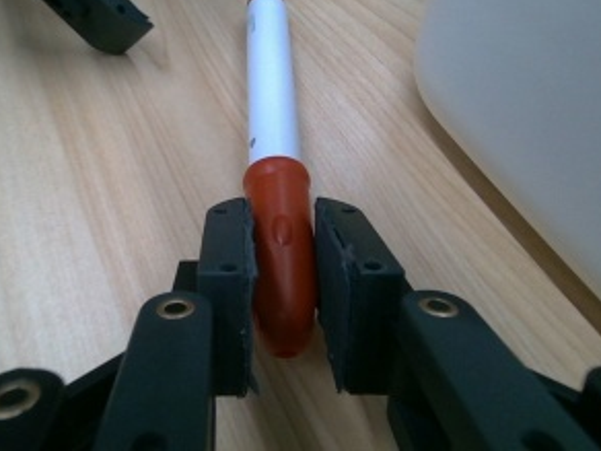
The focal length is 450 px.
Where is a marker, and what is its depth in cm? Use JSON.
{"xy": [274, 112], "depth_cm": 12.2}
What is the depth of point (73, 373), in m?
0.105
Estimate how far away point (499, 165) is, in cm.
11.7
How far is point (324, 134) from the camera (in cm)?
14.6
